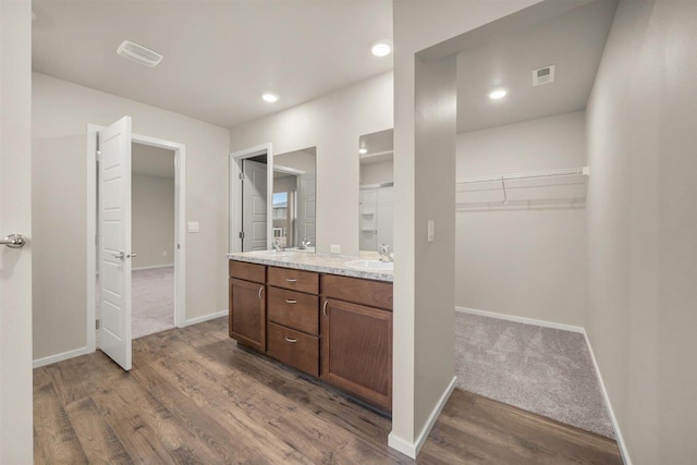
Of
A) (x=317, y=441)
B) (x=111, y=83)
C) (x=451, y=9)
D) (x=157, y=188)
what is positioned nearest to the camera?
(x=451, y=9)

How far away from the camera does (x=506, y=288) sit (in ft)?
12.3

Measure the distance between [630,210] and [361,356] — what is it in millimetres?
1648

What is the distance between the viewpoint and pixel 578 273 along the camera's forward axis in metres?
3.29

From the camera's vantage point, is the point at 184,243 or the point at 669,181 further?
the point at 184,243

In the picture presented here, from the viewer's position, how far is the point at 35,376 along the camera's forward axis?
7.72 ft

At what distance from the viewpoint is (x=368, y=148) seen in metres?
2.66

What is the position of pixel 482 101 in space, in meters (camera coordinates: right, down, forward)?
(1.36, -1.32, 2.99)

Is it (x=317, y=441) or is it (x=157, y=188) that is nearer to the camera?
(x=317, y=441)

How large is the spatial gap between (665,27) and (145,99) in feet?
12.8

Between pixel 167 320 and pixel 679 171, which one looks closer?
pixel 679 171

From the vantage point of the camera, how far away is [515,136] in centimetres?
362

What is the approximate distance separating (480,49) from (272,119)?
230cm

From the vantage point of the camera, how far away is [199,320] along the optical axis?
3639mm

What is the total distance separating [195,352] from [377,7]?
10.2 feet

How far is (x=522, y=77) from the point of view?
8.21 ft

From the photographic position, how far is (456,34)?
1.36 metres

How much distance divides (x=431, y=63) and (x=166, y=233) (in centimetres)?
856

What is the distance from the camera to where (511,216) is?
145 inches

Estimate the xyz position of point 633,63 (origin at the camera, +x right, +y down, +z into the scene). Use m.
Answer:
(1.38, -0.82, 1.44)

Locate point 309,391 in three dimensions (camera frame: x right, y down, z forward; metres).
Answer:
(-0.28, 1.14, 2.13)

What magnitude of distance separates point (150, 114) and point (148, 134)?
8.8 inches

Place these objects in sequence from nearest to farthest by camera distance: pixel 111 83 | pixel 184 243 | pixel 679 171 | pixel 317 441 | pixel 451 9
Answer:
1. pixel 679 171
2. pixel 451 9
3. pixel 317 441
4. pixel 111 83
5. pixel 184 243
